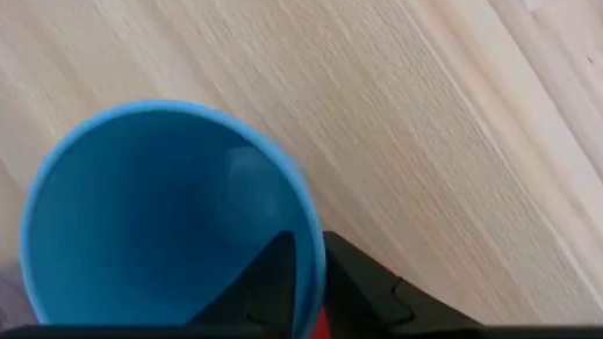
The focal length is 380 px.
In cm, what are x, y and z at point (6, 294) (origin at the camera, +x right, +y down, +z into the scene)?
(-21.6, 9.1, 25.6)

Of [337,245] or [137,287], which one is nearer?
[337,245]

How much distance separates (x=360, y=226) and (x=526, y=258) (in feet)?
0.26

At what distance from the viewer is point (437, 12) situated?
1.072 ft

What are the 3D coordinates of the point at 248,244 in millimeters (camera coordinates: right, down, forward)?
(-26, 36, 178)

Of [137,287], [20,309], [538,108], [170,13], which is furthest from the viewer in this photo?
[538,108]

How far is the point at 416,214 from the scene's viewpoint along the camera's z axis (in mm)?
181

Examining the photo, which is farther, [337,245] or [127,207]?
[127,207]

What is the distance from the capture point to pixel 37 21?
7.14 inches

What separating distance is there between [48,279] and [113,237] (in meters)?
0.03

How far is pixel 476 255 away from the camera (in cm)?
18.1

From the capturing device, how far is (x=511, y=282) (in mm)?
182

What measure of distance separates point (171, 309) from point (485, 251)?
0.14 metres

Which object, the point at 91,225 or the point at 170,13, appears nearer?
the point at 91,225

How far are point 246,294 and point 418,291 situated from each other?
3.2 centimetres

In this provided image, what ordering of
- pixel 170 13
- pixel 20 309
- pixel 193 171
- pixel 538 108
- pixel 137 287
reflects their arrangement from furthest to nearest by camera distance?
pixel 538 108
pixel 20 309
pixel 170 13
pixel 193 171
pixel 137 287

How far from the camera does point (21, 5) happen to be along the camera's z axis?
0.593 feet

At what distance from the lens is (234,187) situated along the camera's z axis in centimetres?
17.7

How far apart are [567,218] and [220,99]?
321 millimetres

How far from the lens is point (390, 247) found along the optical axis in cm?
18.2

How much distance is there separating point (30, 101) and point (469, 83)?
319 millimetres

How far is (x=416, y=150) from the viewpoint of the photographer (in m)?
0.18

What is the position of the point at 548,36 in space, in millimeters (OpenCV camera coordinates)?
(205, -110, 328)
